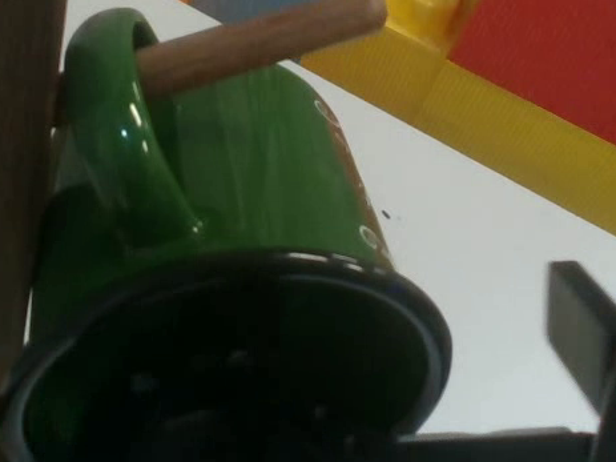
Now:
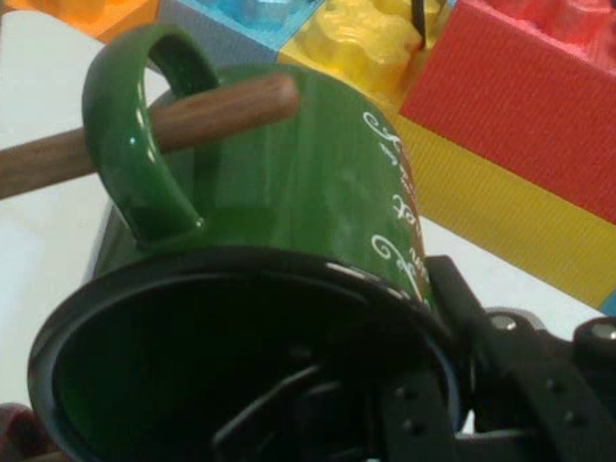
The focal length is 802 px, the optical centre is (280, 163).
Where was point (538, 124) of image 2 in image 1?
[592, 69]
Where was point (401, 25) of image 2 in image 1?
out of view
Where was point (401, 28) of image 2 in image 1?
out of view
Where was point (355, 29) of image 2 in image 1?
out of view
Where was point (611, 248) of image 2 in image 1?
out of view
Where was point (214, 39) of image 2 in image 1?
out of view
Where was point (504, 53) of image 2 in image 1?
out of view
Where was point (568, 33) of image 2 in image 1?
out of view
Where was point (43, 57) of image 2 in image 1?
out of view
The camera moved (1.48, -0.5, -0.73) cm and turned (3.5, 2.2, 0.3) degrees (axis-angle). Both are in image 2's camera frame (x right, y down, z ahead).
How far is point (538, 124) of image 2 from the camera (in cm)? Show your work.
Same point in image 1: (592, 69)
Lens distortion: small
Corrected for the turn = (592, 69) rotated by (-3.5, -2.2, -0.3) degrees = (555, 118)
Shift in x = 555 - 538 = 17 px
Pixels from centre = 555 - 280 = 275 px
Depth = (focal length * move right - pixels from centre * move ahead) / shift = (802 * 1.48 - 275 * (-0.73)) / 17 = (1186.96 - (-200.75)) / 17 = 1387.71 / 17 = 81.6 cm
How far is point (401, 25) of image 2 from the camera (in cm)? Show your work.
Same point in image 1: out of view, so can't triangulate
Depth by eye ≈ 96.0 cm
